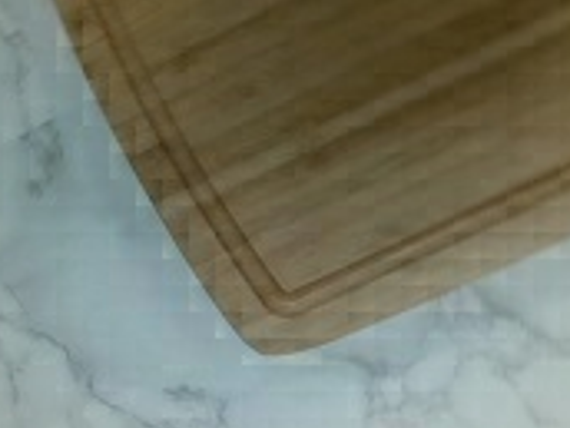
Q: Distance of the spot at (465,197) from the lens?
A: 39.0 cm
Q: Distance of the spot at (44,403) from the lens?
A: 42.9 cm
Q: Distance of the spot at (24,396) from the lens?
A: 43.0 cm
